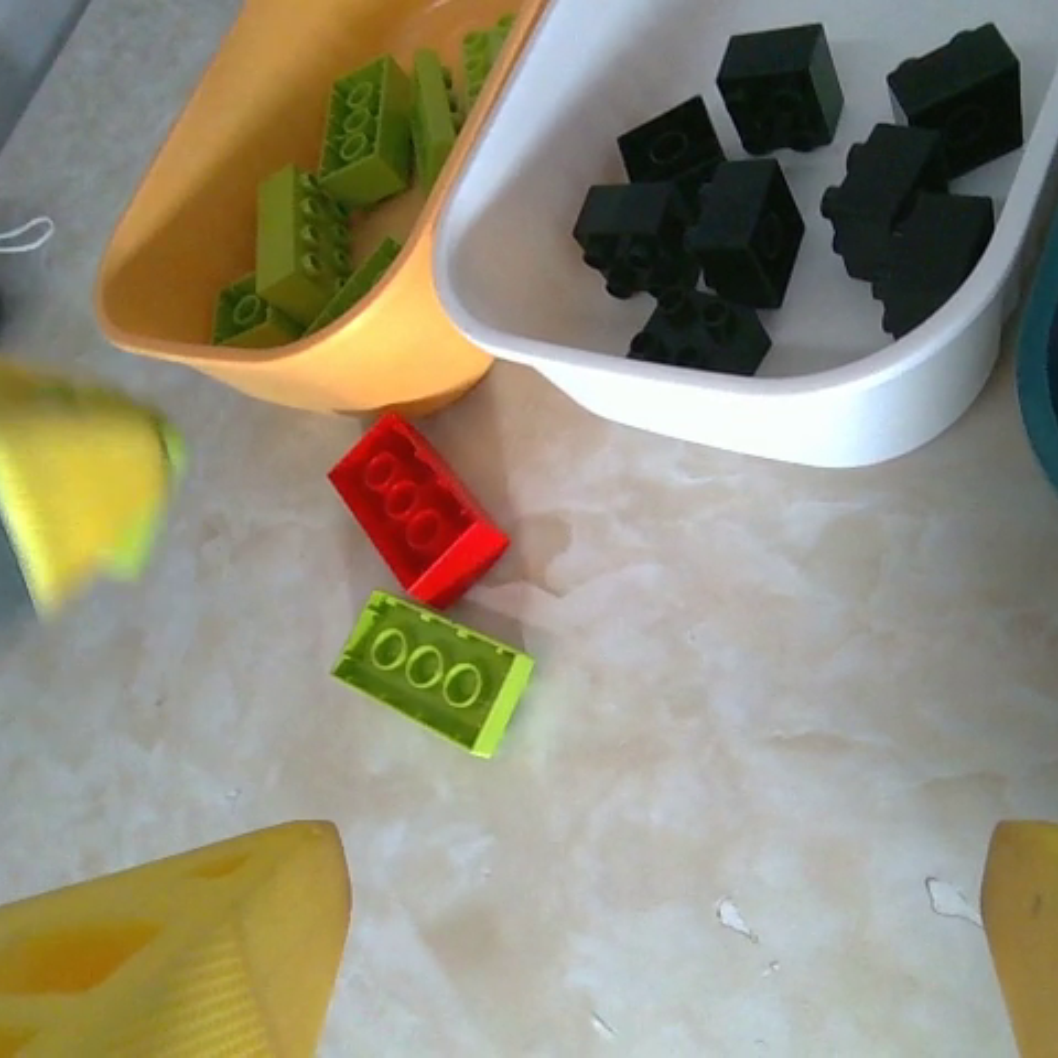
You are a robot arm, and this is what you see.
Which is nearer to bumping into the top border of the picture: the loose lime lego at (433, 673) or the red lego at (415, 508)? the red lego
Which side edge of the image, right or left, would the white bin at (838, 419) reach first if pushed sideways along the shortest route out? right
